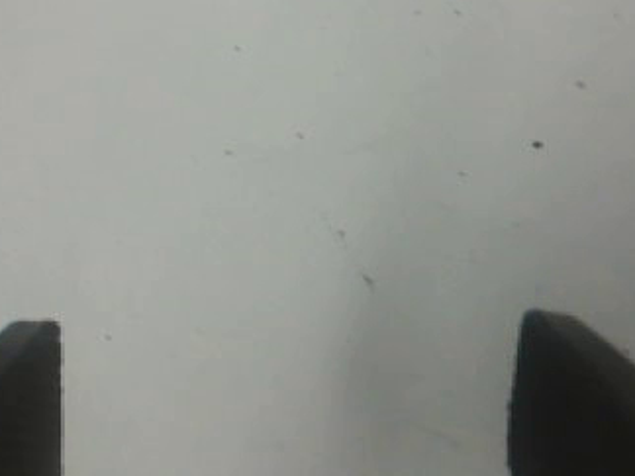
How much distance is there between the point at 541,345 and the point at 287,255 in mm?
153

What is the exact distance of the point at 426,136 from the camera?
0.853 ft

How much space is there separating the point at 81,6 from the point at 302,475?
13.8 centimetres

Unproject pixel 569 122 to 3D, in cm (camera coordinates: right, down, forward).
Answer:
(6.6, -3.1, 25.9)

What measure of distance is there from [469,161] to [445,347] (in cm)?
4.9

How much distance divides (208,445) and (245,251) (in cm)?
5.0

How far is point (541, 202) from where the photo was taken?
0.26 m

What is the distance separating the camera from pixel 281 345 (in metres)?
0.26

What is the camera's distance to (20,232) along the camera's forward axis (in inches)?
10.35

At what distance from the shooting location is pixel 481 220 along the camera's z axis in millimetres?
258

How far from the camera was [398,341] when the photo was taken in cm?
25.8

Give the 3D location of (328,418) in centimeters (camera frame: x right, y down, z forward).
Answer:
(0.3, 4.6, 25.7)

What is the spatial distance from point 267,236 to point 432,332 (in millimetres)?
49

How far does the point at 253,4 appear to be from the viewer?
264 millimetres

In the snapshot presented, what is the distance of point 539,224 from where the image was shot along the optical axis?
0.26 meters

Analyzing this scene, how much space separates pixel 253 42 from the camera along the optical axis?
26.3 centimetres

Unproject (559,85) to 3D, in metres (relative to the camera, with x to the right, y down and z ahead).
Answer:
(0.064, -0.041, 0.259)

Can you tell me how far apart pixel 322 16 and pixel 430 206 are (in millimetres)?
59
